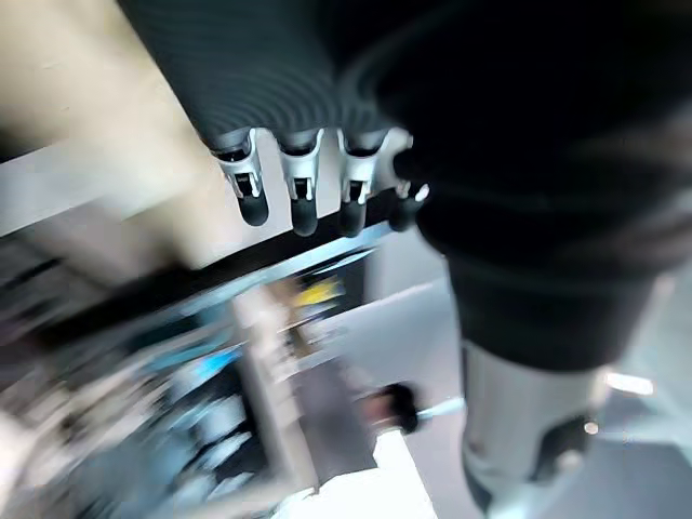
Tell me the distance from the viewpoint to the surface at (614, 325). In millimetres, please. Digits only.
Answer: 74
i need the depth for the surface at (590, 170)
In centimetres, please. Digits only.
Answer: 9.2
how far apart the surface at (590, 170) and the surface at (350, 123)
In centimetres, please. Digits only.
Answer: 8.5
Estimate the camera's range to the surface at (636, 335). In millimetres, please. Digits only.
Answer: 78
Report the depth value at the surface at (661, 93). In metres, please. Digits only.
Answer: 0.075
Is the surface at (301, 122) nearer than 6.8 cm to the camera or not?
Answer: No
